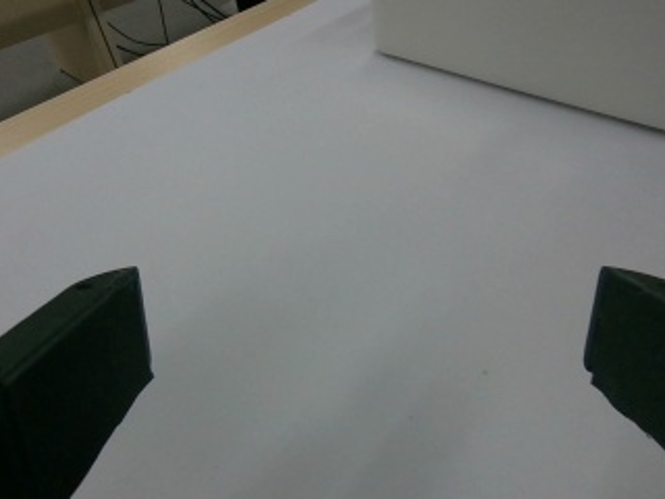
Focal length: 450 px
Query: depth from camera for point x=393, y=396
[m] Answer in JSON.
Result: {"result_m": 0.196}
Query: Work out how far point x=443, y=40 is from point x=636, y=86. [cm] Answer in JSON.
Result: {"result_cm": 14.0}
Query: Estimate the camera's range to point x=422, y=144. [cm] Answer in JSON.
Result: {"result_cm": 31.7}
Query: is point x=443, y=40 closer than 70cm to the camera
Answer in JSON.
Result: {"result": true}
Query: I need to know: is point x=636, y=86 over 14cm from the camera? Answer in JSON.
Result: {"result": true}
